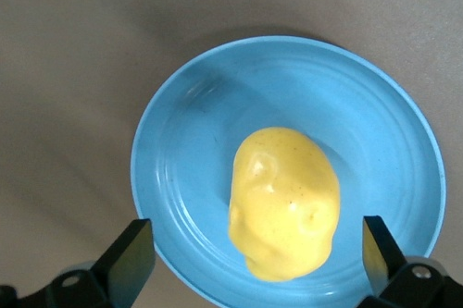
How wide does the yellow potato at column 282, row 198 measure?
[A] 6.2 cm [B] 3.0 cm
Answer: A
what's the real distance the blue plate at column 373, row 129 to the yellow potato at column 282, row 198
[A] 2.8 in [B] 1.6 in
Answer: A
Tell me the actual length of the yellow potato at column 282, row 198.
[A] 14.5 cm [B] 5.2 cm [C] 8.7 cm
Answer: C
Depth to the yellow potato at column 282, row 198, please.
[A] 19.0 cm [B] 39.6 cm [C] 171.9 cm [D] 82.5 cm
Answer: A
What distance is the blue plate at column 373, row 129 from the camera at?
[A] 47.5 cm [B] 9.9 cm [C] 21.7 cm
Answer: C
